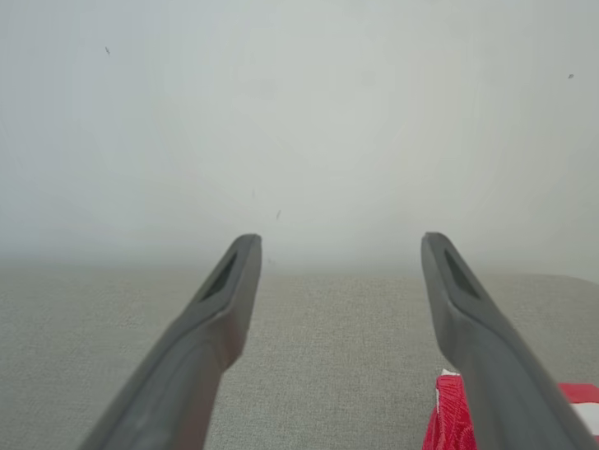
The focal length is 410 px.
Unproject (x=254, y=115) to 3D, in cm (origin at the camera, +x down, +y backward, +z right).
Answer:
(-14.0, -52.3, -5.7)

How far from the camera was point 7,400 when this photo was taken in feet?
1.24

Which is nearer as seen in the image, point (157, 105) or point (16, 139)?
point (157, 105)

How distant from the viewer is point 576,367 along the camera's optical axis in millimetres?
344

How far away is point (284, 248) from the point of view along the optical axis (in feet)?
2.08

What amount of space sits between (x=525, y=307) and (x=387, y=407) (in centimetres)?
19.9

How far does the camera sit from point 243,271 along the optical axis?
97 millimetres

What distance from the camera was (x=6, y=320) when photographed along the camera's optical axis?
470mm

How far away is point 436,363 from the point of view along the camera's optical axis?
35.9 cm

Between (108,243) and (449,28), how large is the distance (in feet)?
1.95

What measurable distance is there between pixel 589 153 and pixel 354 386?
0.41 m

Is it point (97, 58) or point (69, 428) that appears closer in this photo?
point (69, 428)

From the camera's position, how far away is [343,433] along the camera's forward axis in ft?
1.04

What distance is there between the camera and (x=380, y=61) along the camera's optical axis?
45.6cm

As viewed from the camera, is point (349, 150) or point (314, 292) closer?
point (314, 292)

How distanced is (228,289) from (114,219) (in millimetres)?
626

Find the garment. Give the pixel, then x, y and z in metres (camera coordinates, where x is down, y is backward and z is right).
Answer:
(448, 438), at (0.143, -0.266, 0.100)

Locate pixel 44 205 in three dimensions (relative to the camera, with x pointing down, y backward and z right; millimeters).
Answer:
(-31, -669, -389)
